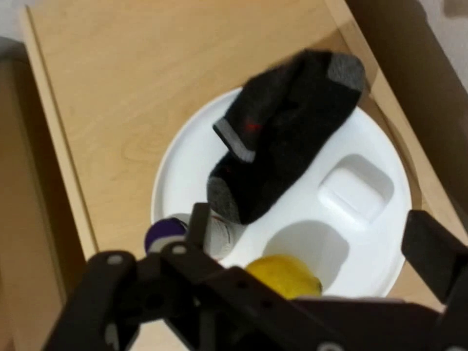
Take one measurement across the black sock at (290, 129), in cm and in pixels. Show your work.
Actual size ≈ 19.5 cm
Edges: (223, 216), (349, 55)
Size in pixels = √((349 - 223)² + (216 - 55)²) = 204 px
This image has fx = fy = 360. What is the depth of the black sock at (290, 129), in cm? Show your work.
Depth = focal length × actual size / size in pixels = 360 × 19.5 / 204 = 34.4 cm
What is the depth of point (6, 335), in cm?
67.0
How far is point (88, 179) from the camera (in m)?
0.45
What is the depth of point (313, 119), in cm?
34.6
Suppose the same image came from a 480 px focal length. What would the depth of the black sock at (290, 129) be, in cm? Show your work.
Depth = focal length × actual size / size in pixels = 480 × 19.5 / 204 = 45.9 cm
